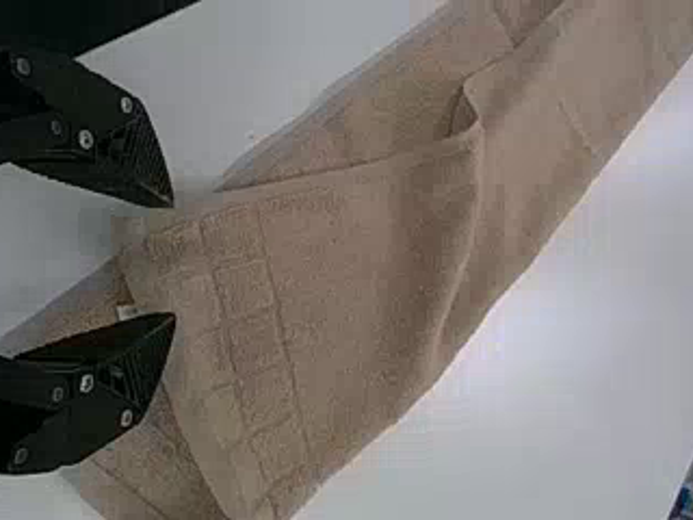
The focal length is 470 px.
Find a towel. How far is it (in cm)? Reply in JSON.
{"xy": [330, 274], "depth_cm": 27.5}
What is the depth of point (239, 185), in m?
0.253
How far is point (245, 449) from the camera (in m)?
0.245
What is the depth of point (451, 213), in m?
0.291
